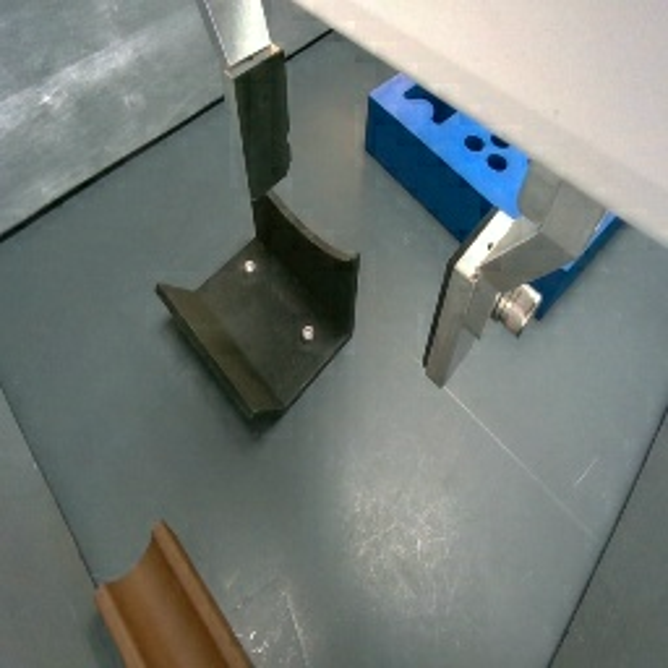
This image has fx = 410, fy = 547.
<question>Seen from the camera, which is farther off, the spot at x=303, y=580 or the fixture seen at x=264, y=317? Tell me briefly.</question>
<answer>The fixture seen at x=264, y=317 is the farther one.</answer>
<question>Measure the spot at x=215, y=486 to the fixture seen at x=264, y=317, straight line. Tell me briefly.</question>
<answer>About 0.110 m apart.</answer>
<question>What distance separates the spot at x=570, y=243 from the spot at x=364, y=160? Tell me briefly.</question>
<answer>That's roughly 0.377 m.</answer>
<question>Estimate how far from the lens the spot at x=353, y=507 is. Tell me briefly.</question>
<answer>It's about 0.283 m away.</answer>
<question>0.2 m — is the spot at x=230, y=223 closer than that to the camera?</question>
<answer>nope</answer>
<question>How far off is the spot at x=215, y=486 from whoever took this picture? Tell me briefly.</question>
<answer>Somewhere near 0.289 m.</answer>
